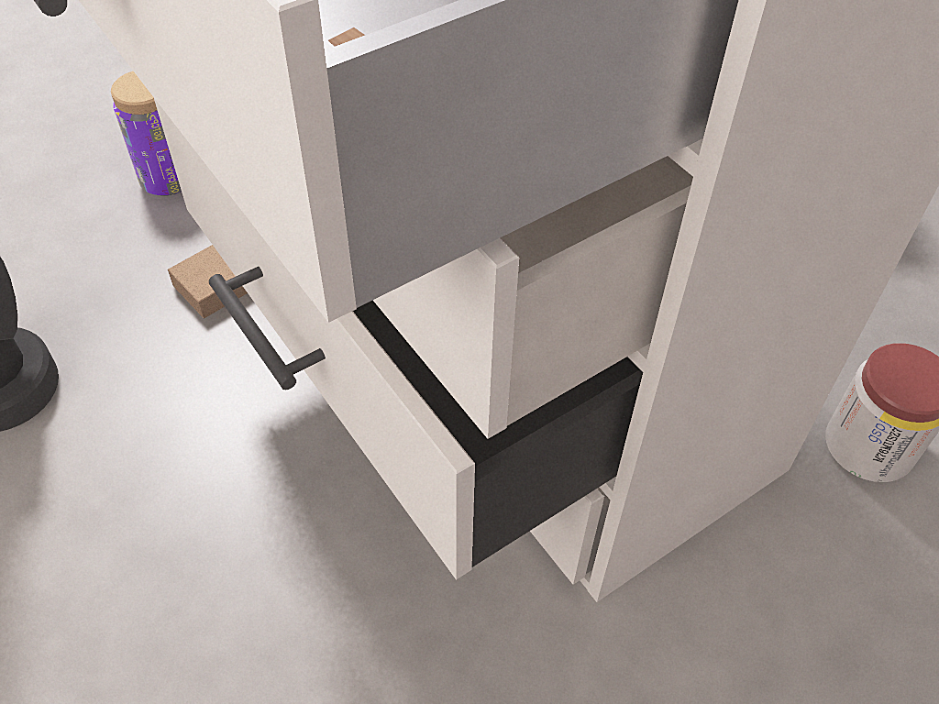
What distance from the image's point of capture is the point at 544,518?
63.2 centimetres

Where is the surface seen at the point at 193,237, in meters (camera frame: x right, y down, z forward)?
(-0.292, -0.121, 1.015)

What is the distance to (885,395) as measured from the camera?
76.7cm

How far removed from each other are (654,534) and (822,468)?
208 mm

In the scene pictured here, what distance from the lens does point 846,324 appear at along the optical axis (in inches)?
26.17

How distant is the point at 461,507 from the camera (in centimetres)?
53.9

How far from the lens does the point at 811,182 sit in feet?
1.567

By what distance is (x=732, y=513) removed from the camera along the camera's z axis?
0.820 metres

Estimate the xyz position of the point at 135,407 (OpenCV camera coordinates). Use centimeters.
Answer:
(-30.6, 5.1, 88.1)

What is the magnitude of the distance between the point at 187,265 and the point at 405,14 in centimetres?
54.2

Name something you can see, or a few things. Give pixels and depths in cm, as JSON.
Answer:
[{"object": "jar", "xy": [144, 136], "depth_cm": 98.2}]

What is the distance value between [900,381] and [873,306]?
134 millimetres

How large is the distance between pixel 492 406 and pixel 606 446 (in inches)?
6.13

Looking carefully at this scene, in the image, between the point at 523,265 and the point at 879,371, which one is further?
the point at 879,371

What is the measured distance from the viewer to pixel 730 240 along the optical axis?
46.8 cm

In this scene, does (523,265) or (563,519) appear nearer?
(523,265)

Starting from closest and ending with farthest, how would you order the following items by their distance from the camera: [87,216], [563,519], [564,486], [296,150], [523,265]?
1. [296,150]
2. [523,265]
3. [564,486]
4. [563,519]
5. [87,216]

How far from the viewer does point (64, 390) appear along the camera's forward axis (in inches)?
35.08
